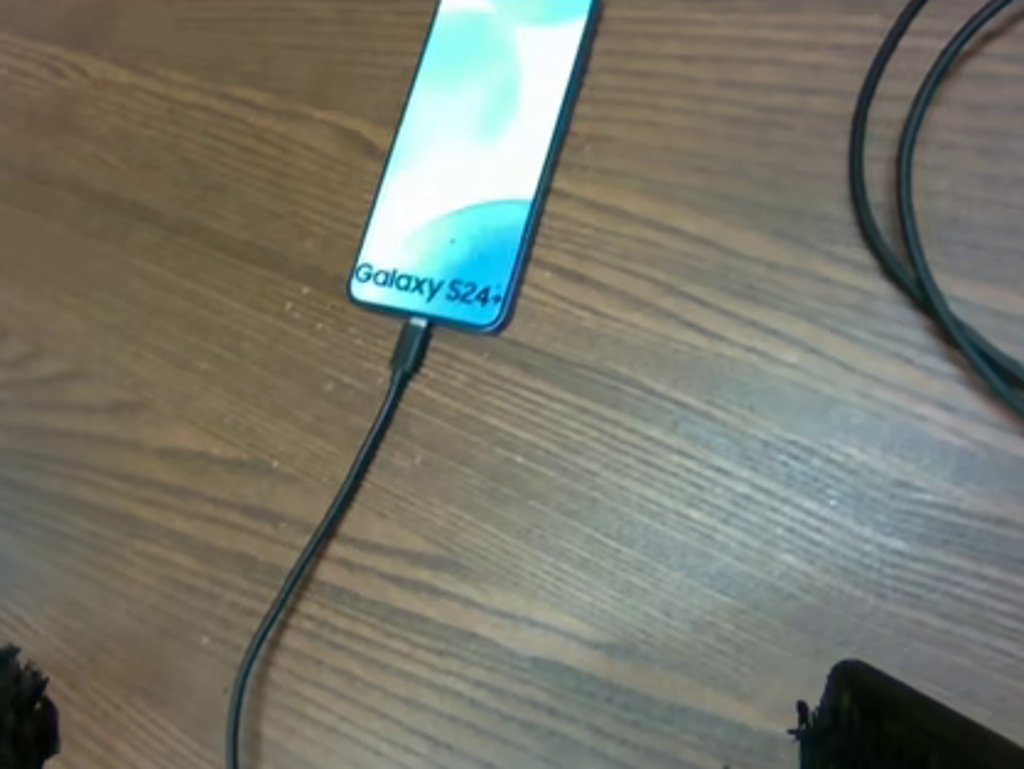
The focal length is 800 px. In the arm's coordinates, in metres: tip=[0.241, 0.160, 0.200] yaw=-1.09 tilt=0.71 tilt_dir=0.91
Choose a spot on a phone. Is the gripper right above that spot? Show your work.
Phone: pixel (494, 89)
Spot straight below the gripper: (631, 615)
Gap right in the picture ≈ -0.049 m
Gap up in the picture ≈ 0.218 m
Picture right, in the arm's axes = (cos(yaw), sin(yaw)) = (cos(-1.09), sin(-1.09)) = (0.462, -0.887)
Picture up, in the arm's axes = (-sin(yaw), cos(yaw)) = (0.887, 0.462)
Move = gap right × picture right + gap up × picture up = -0.049 × (0.462, -0.887) + 0.218 × (0.887, 0.462) = (0.171, 0.144) m
New position = tip + move = (0.241, 0.160) + (0.171, 0.144) = (0.412, 0.304) m
Distance to move = √(0.171² + 0.144²) = 0.224 m
Lined up (within 0.02 m)? 0.224 ≥ 0.02, so no
